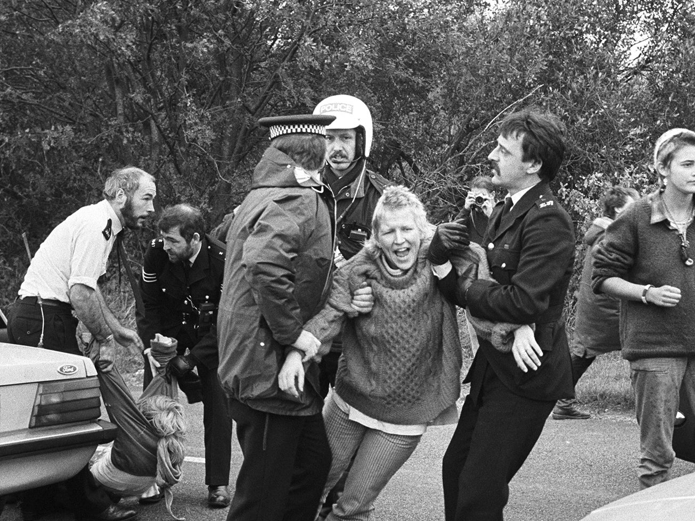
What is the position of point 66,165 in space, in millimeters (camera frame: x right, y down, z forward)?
(-4512, -1517, 17452)

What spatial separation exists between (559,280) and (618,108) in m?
14.0

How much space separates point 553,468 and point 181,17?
10.3 meters

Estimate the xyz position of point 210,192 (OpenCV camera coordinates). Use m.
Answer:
(-2.06, -1.01, 16.23)

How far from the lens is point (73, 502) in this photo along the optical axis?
5847mm

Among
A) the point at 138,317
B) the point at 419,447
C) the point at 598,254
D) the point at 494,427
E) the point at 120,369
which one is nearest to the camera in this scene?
the point at 494,427

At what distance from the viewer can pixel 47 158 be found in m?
17.3

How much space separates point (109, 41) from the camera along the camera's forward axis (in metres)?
14.5

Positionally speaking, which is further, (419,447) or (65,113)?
(65,113)

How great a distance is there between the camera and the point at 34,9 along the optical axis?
15.5 metres

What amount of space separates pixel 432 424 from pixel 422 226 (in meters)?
0.81

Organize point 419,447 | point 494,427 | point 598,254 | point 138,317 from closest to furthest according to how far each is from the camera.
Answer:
point 494,427
point 598,254
point 138,317
point 419,447

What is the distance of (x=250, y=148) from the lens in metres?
16.8

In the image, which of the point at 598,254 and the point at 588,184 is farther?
the point at 588,184

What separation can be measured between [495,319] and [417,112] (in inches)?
529

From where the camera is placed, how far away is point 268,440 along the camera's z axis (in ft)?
13.2

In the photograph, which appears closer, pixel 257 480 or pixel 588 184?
pixel 257 480

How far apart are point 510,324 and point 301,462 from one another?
105cm

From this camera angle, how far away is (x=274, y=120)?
4297 millimetres

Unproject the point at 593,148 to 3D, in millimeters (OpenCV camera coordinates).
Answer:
(3997, -1823, 17372)

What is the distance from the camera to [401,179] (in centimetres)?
1728

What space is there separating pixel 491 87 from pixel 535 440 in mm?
13593

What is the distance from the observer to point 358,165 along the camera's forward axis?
5307 millimetres
